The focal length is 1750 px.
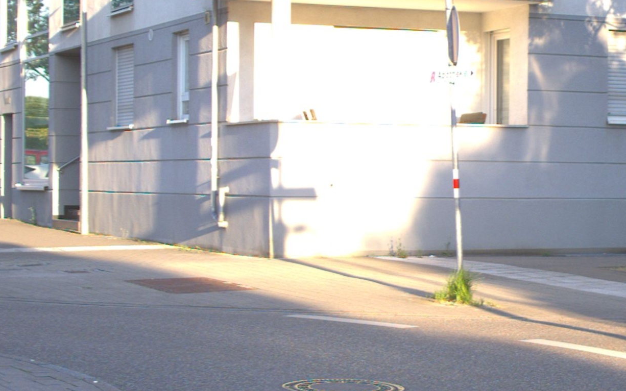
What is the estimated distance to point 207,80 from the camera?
999 inches

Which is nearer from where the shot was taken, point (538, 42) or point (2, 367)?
point (2, 367)

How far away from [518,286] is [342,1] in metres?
4.84

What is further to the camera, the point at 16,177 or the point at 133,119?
the point at 16,177

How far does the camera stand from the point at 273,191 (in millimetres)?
22903

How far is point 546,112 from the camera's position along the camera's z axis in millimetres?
24330

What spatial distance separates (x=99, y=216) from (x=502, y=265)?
9.12m

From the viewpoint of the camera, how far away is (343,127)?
81.0ft

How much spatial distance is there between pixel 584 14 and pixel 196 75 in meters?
5.89

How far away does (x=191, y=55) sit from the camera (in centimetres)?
2641

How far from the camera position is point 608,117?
2472 cm

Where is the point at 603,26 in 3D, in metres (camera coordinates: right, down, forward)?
(4.12, -2.38, 24.69)

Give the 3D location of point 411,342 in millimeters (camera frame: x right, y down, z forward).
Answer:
(848, 1259, 15009)

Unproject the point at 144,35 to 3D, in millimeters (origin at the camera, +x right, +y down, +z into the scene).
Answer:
(-2727, -2567, 28461)

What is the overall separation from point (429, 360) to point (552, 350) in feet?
4.38

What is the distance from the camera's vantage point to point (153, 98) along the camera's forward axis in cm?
2789

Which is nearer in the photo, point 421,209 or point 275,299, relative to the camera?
point 275,299

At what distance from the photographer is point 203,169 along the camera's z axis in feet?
84.0

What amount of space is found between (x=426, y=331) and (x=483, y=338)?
28.0 inches

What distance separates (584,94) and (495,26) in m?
1.86

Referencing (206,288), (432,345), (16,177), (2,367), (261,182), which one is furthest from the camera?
(16,177)

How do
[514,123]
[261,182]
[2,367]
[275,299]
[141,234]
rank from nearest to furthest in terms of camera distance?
1. [2,367]
2. [275,299]
3. [261,182]
4. [514,123]
5. [141,234]

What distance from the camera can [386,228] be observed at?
76.2ft
